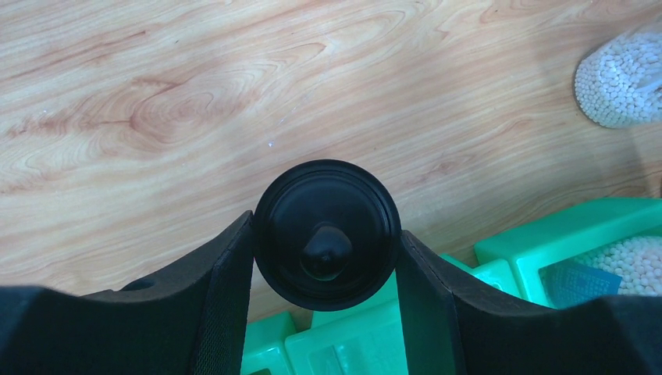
the black knob lid at <327, 219> measured width (centimetres) = 6
depth reading for the black knob lid at <327, 219> (centimetres) = 13
